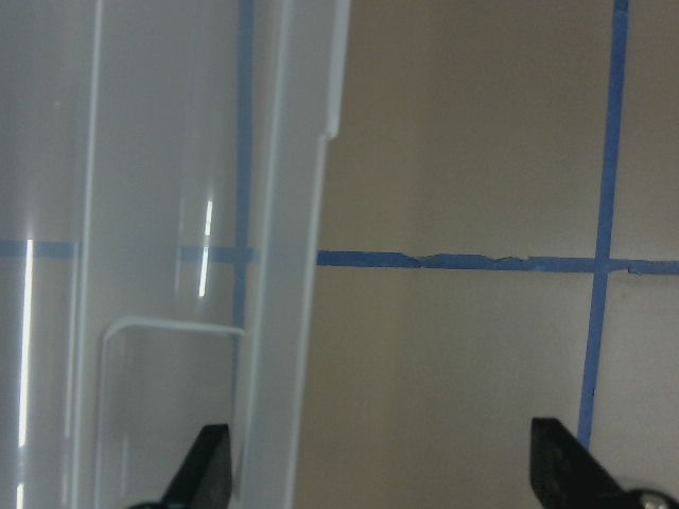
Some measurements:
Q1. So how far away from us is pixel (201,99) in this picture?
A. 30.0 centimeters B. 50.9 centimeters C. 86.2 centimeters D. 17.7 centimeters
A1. A

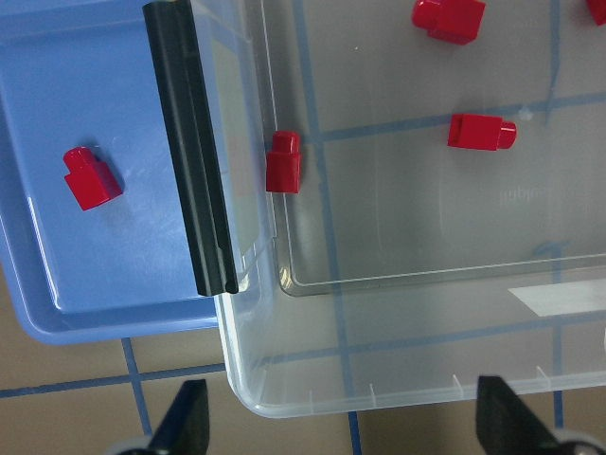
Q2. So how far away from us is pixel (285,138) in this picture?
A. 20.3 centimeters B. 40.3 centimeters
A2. B

